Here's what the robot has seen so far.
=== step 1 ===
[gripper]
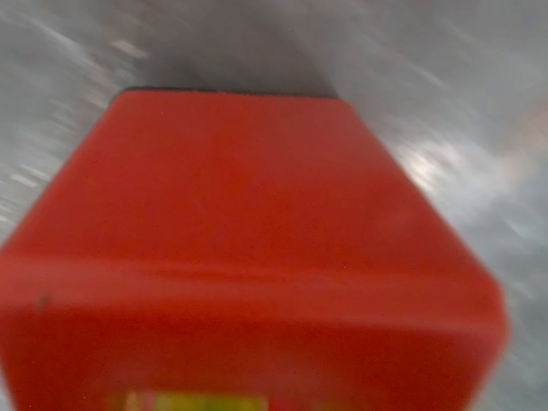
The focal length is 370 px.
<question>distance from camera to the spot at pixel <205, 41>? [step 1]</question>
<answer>9.2 cm</answer>
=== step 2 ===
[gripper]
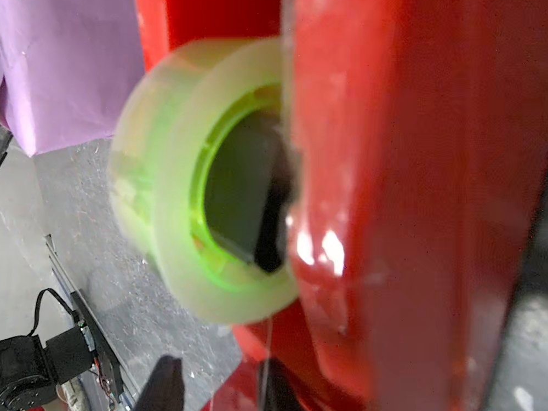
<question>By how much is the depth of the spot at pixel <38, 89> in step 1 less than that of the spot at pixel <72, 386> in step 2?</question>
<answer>71.7 cm</answer>
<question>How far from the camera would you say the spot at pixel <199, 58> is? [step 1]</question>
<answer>9.4 cm</answer>
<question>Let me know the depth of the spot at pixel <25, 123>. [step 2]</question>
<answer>15.1 cm</answer>
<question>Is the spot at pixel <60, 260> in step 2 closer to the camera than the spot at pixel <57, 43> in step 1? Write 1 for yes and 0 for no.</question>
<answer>0</answer>
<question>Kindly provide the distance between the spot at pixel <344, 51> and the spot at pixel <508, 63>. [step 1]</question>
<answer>3.9 cm</answer>
